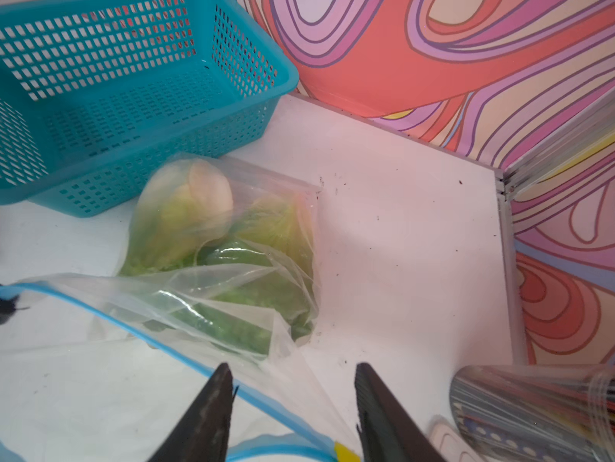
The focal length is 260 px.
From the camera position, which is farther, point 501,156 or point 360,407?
point 501,156

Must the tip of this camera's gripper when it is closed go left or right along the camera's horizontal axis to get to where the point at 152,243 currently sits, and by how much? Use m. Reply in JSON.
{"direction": "left", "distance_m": 0.144}

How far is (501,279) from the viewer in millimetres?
405

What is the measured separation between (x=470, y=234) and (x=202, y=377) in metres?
0.430

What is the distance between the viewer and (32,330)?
25.1cm

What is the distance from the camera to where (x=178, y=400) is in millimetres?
257

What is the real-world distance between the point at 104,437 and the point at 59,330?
0.113 m

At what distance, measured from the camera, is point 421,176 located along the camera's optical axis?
464 mm

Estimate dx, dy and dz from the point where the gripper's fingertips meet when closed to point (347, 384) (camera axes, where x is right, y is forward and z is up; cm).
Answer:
(4.9, 20.3, -11.2)

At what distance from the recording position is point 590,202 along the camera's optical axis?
1.296 feet

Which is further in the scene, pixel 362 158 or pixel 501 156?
pixel 501 156

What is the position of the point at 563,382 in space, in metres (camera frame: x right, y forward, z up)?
(0.212, 0.227, -0.117)

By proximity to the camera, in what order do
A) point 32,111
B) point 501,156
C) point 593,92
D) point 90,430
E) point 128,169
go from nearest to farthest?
point 90,430
point 128,169
point 32,111
point 593,92
point 501,156

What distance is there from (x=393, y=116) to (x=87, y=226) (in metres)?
0.526

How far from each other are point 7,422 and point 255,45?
19.12 inches

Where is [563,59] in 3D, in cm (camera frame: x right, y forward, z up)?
(35.8, 38.4, 22.3)

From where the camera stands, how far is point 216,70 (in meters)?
0.456

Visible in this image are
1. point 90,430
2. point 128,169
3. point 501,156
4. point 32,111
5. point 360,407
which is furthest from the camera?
point 501,156

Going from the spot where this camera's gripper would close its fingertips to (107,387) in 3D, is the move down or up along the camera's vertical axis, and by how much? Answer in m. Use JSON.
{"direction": "down", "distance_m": 0.096}

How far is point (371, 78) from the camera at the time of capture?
18.41 inches

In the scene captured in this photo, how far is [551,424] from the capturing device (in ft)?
0.721

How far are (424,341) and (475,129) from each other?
1.241 feet

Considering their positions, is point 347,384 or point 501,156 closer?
point 347,384

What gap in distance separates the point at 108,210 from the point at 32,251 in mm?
87

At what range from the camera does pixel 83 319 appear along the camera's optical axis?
0.266 meters

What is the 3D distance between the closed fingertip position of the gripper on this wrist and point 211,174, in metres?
0.250

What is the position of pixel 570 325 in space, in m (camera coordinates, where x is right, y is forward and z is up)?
(0.351, 0.367, -0.118)
